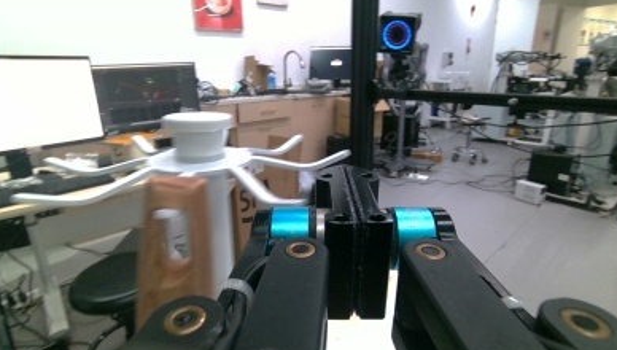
In camera coordinates, the spot at (543, 96) has a depth of 1.0 m.
As for the spot at (35, 102) and the spot at (444, 155), the farther away is the spot at (444, 155).
Measured from the camera, the spot at (598, 151) is 2.6 m away.
The z-distance from the camera to the spot at (403, 171) is 3.5 m.
The distance between the lens and the spot at (578, 99) is 0.9 m.
